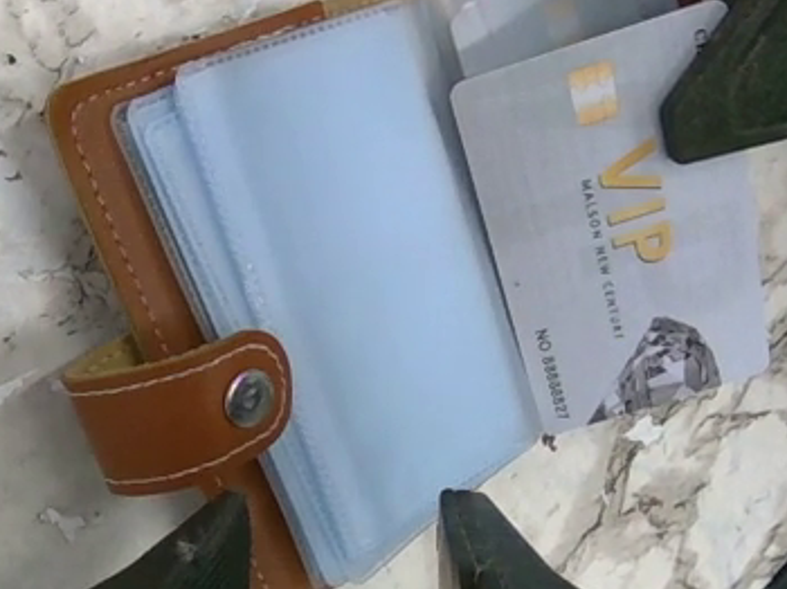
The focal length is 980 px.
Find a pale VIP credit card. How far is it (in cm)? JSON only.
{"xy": [599, 232], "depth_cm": 20.2}
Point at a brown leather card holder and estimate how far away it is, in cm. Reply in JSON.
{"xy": [163, 270], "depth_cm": 16.6}
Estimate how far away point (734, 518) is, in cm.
27.7
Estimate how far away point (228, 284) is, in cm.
17.0
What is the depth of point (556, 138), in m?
0.193
